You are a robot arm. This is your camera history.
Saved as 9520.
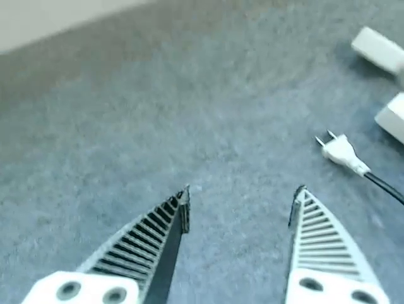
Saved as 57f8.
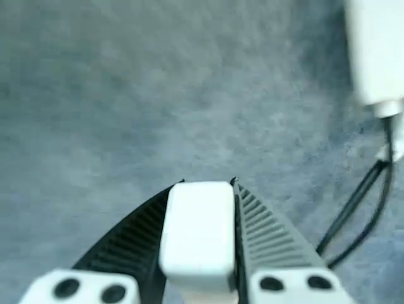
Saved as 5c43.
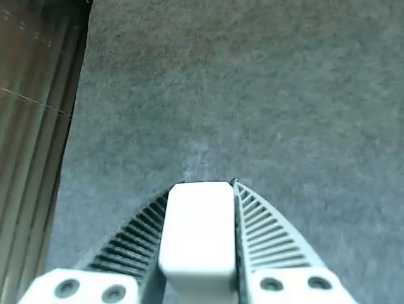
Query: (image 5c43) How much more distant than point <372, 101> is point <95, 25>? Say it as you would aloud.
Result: Nineteen centimetres
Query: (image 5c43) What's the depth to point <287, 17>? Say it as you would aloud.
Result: Thirty-two centimetres
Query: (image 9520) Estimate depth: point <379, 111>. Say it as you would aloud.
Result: Twenty-five centimetres
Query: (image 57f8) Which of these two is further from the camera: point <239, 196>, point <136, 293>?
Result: Point <239, 196>
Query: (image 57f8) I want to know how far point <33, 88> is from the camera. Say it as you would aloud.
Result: Sixteen centimetres
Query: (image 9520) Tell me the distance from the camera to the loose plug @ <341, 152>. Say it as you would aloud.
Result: Twenty-four centimetres
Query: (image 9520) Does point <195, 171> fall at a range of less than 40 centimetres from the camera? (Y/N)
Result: Y
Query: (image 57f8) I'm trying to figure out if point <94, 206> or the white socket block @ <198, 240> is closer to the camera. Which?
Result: The white socket block @ <198, 240>
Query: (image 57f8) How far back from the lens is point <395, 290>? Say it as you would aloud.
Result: Nineteen centimetres
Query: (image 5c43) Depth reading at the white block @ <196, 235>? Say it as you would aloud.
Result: Ten centimetres
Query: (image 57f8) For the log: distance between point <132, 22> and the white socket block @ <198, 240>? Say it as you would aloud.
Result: Eleven centimetres
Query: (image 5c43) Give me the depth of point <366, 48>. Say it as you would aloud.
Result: Twenty-eight centimetres
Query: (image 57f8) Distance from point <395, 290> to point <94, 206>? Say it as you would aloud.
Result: Twenty centimetres
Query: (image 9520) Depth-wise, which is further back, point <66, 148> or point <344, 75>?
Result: Point <66, 148>
